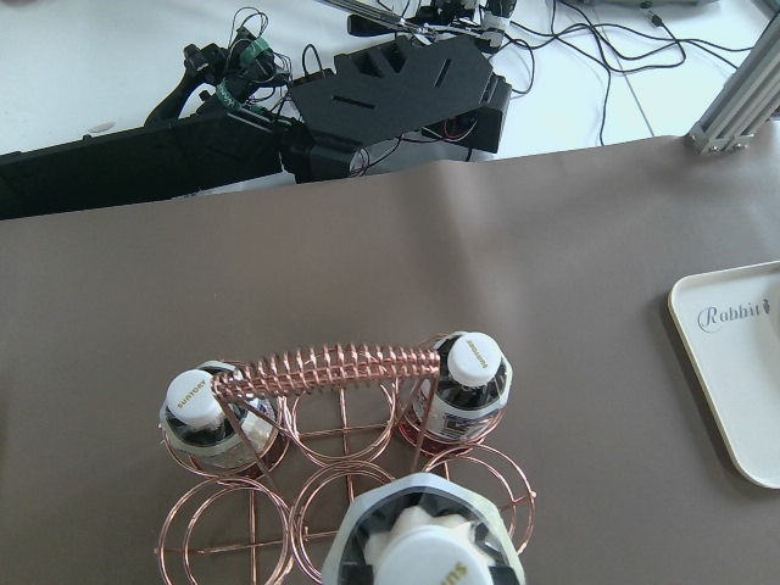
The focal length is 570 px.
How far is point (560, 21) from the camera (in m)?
0.925
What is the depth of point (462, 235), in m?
0.626
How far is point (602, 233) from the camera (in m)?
0.634
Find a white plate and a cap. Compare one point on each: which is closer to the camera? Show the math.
White plate: pixel (726, 310), depth ~ 59.7 cm
Cap: pixel (475, 356), depth ~ 34.1 cm
Depths: 34.1 < 59.7
Answer: cap
